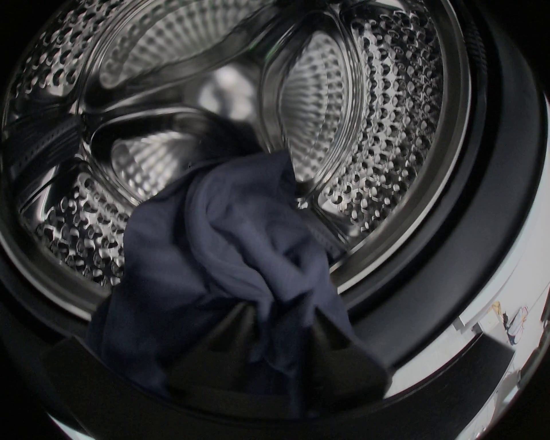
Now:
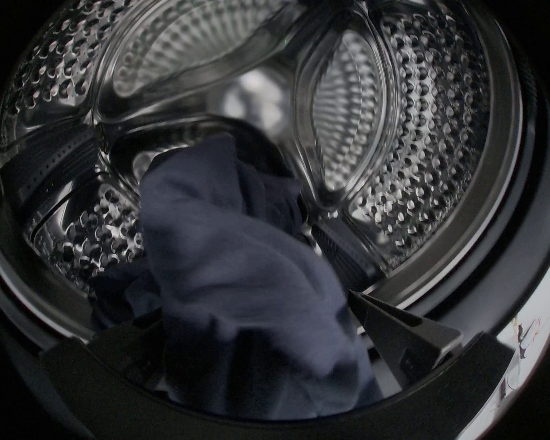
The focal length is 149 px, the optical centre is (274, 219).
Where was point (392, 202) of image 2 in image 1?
[356, 190]
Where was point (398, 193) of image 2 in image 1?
[362, 182]
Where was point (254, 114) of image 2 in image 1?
[227, 108]
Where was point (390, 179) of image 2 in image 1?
[355, 169]
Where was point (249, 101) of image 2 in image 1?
[223, 96]
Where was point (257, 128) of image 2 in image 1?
[229, 121]
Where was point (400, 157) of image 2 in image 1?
[364, 148]
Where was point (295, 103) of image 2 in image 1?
[262, 96]
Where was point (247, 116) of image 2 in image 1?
[221, 109]
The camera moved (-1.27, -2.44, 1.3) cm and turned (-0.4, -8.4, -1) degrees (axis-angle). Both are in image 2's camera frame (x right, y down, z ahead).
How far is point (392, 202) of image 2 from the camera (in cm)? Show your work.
In image 1: (356, 190)
Lens distortion: too large to triangulate
Estimated depth ≈ 21.9 cm
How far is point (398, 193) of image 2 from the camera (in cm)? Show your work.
In image 1: (362, 182)
Lens distortion: too large to triangulate
Estimated depth ≈ 21.0 cm
